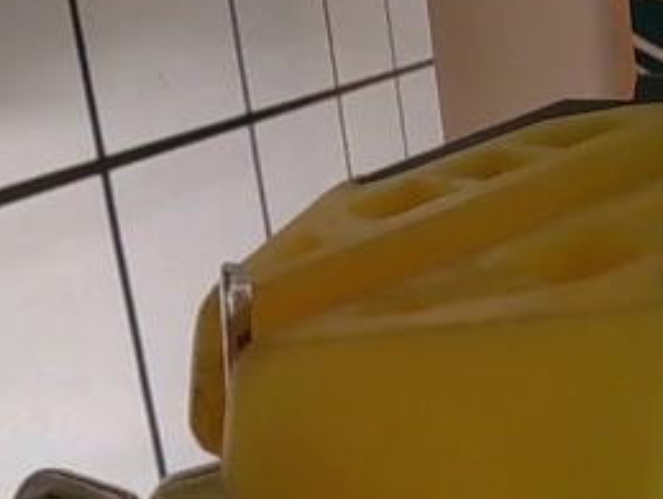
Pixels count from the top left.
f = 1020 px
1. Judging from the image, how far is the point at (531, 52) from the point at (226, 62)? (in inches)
roughly 14.3 inches
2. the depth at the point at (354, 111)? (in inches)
18.2 inches or so.
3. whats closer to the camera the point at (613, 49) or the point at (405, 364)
The nearer one is the point at (405, 364).
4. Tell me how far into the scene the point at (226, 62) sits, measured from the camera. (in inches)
13.2 inches from the camera.
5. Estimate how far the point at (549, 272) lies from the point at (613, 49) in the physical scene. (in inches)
Close to 23.5 inches.
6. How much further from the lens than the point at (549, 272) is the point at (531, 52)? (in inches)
Looks like 22.5 inches.
